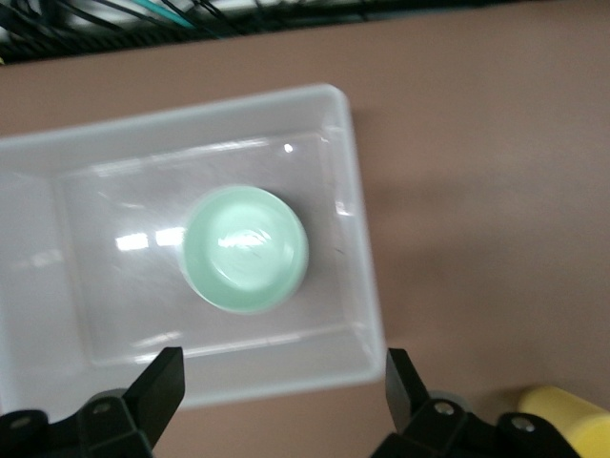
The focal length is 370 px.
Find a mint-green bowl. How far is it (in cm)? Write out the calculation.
Pixel: (244, 243)
Edges: (244, 186), (244, 312)
Size in the image = 312 − 186 = 126 px
Physical size ≈ 12.4 cm
Distance = focal length × physical size / size in the image = 370 × 12.4 / 126 = 36.4 cm
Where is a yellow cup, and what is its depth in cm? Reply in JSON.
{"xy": [581, 422], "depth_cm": 32.3}
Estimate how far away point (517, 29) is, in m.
0.381
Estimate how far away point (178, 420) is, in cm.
40.4
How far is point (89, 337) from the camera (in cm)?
39.9
